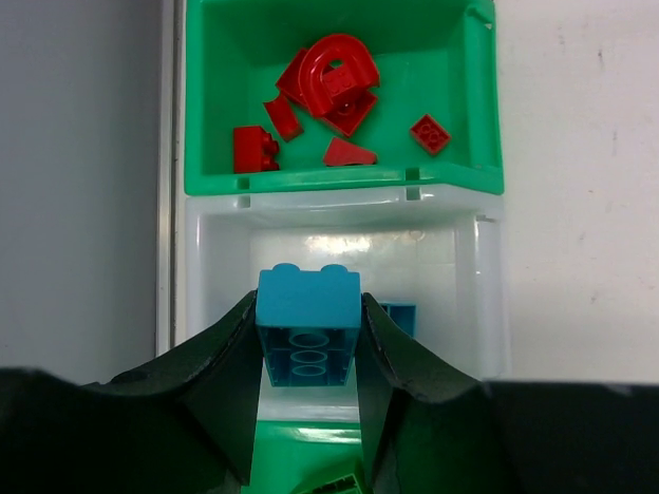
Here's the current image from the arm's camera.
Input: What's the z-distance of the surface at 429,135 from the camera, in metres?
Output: 0.276 metres
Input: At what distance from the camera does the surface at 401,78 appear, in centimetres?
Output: 28.8 centimetres
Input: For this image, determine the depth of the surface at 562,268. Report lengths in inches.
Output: 10.6 inches
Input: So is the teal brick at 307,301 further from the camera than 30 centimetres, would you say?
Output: no
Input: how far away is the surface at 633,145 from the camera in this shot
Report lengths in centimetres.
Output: 26.5 centimetres
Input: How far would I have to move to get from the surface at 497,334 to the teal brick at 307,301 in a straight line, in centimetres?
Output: 15.6 centimetres
